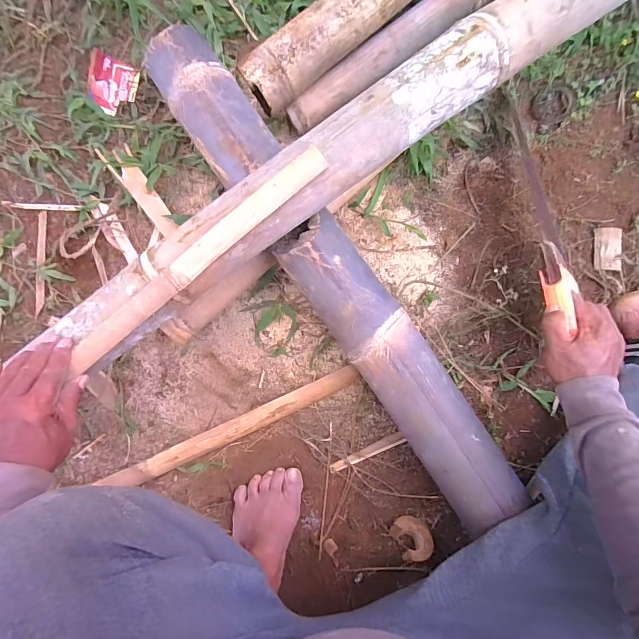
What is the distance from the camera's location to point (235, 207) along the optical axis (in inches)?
16.68

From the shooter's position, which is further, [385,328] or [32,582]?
[385,328]

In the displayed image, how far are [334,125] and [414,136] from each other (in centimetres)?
9.7

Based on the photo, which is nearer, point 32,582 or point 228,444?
point 32,582

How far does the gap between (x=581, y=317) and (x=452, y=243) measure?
238 millimetres

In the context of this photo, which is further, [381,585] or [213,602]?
[381,585]

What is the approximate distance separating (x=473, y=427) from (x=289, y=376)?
0.286 metres

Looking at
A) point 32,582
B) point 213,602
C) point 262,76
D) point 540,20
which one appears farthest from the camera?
point 262,76

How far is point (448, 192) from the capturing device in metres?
0.631

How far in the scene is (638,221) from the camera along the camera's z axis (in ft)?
1.974

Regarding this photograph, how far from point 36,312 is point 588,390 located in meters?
0.809

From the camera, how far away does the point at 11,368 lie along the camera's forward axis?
411 millimetres

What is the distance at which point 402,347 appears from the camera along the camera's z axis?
0.469 m

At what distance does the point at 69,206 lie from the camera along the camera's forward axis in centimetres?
66.9

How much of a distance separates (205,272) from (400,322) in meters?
0.250

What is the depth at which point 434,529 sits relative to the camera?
1.862ft

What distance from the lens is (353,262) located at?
483 mm

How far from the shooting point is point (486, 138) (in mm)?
632

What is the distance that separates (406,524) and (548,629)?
21.3 cm

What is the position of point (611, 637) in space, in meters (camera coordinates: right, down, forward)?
(0.273, 0.297, 0.339)

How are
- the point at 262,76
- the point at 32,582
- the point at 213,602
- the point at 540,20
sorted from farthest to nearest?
1. the point at 262,76
2. the point at 540,20
3. the point at 213,602
4. the point at 32,582

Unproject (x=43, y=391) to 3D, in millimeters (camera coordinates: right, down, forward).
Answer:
(-287, 75, 391)

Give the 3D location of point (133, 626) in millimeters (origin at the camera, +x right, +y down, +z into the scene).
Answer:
(-123, 204, 247)
